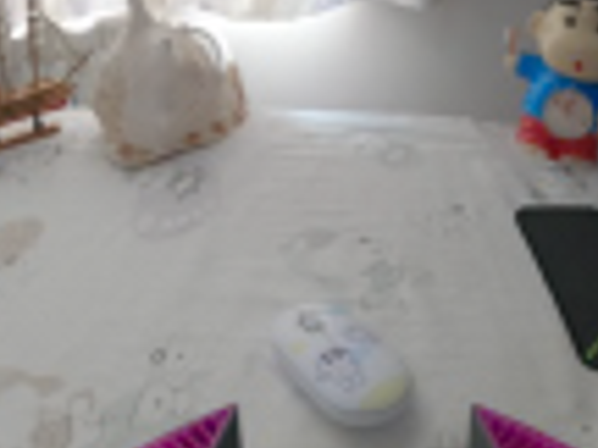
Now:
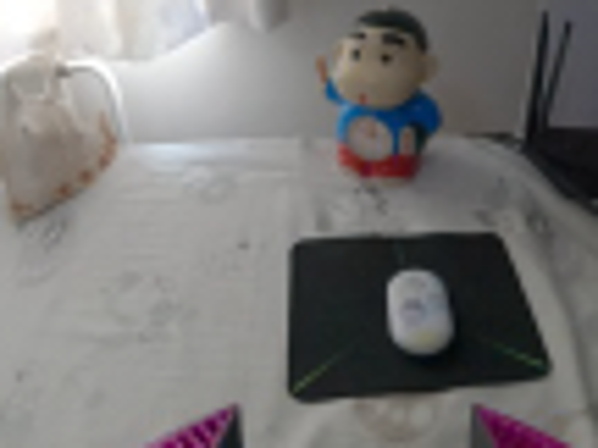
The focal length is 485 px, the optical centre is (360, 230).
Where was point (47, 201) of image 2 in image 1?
[168, 149]
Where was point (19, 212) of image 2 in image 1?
[128, 158]
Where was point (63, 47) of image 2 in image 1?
[171, 2]
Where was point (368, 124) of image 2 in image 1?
[567, 98]
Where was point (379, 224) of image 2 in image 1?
[588, 198]
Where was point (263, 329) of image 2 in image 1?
[522, 293]
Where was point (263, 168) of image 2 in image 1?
[441, 140]
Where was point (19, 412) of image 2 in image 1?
[165, 408]
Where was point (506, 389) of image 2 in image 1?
out of view
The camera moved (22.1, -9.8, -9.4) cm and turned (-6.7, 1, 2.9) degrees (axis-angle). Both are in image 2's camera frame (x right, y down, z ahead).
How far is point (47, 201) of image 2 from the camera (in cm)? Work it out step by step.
Match in image 1: (168, 149)
Lens distortion: too large to triangulate
Estimated depth ≈ 58.8 cm
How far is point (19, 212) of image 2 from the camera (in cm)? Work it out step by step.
Match in image 1: (128, 158)
Lens distortion: too large to triangulate
Estimated depth ≈ 57.1 cm
